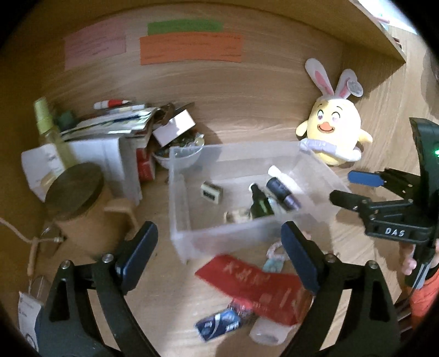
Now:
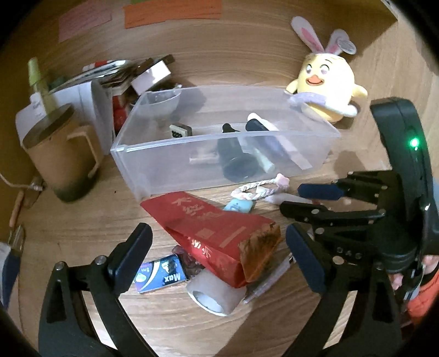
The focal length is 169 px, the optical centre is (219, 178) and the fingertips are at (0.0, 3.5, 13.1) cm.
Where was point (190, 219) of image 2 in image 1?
[245, 285]
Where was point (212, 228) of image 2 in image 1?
[268, 294]
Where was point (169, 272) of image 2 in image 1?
[229, 322]
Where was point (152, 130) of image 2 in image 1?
[180, 186]
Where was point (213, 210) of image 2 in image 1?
[259, 273]
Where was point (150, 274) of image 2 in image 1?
[213, 326]
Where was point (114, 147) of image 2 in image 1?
[172, 234]
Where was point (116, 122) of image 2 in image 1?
[140, 174]
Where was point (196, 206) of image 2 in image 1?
[245, 271]
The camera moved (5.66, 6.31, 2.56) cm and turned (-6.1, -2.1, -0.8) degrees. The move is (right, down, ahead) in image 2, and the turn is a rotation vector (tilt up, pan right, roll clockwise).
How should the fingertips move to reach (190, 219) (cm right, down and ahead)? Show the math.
In image 1: (245, 285)
Lens distortion: too large to triangulate
Depth ≈ 13.7 cm
Right of the camera ≈ -2.5 cm
Down from the camera ≈ 3.4 cm
Offset = (right, down, depth) - fingertips = (-2.5, 3.4, 13.7) - (0.0, 3.5, 13.1) = (-2.5, -0.1, 0.6) cm
Would closing now pinch that exact spot? maybe
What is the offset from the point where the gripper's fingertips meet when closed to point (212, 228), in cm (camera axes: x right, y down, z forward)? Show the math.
In image 1: (268, 294)
Lens distortion: too large to triangulate
Depth ≈ 11.6 cm
Right of the camera ≈ -0.5 cm
Down from the camera ≈ 3.6 cm
Offset = (right, down, depth) - fingertips = (-0.5, 3.6, 11.6) - (0.0, 3.5, 13.1) = (-0.5, 0.1, -1.5) cm
Would closing now pinch that exact spot? yes
